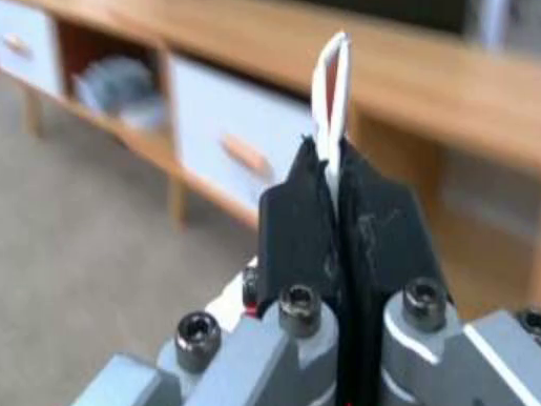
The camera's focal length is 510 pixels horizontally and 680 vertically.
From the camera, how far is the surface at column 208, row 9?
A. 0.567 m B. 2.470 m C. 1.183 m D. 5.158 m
C. 1.183 m
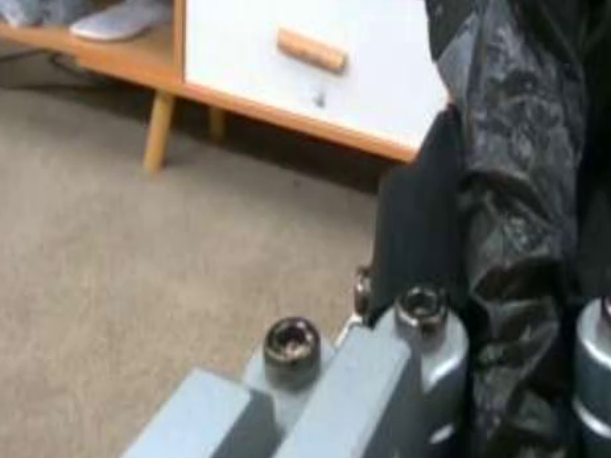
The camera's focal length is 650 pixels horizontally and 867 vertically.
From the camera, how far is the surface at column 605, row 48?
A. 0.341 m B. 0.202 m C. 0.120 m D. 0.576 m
C. 0.120 m
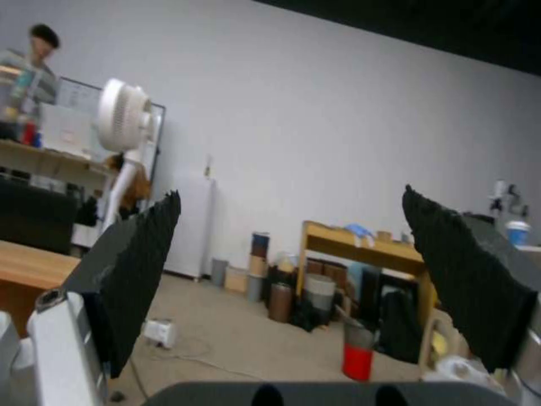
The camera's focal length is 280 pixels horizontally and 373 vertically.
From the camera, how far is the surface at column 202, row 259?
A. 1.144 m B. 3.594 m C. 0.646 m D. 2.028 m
B. 3.594 m
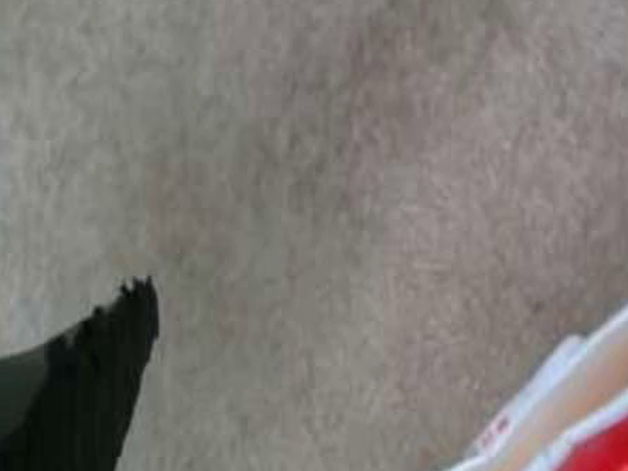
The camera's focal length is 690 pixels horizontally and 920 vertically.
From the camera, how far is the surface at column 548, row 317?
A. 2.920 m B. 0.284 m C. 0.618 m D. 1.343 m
B. 0.284 m
